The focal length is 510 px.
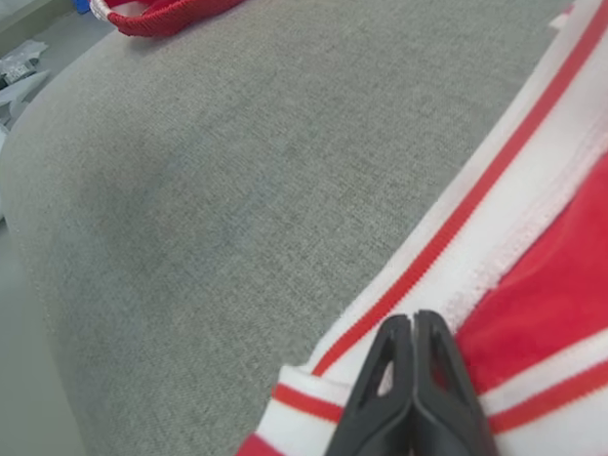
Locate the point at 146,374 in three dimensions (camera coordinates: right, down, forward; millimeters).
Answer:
(-46, 44, 158)

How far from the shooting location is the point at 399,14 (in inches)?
8.23

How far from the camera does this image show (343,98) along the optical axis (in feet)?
0.615

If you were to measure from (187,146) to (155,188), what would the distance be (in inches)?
0.87

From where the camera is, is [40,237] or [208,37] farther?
[208,37]

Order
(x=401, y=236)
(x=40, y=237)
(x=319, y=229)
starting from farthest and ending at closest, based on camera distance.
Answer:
(x=40, y=237)
(x=319, y=229)
(x=401, y=236)

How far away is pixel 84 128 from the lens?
315 millimetres

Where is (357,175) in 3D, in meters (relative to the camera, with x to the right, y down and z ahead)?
(0.016, -0.016, 0.156)

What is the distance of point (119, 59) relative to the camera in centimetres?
36.3

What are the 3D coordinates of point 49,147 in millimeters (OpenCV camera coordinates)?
(-144, -45, 331)

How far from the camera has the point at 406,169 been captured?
145mm

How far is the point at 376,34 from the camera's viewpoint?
0.679 ft

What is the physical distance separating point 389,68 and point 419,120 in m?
0.037

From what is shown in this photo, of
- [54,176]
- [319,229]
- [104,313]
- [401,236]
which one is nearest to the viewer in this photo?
[401,236]

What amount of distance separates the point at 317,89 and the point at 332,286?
0.096 m

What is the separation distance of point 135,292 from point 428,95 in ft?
0.390

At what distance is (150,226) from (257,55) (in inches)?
3.81

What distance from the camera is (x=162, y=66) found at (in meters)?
0.309

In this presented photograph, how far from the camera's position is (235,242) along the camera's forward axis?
170 millimetres

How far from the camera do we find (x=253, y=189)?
0.600 ft

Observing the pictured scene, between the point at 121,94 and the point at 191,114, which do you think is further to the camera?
the point at 121,94

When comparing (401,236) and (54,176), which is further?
(54,176)

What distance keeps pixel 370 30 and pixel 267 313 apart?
0.130 metres
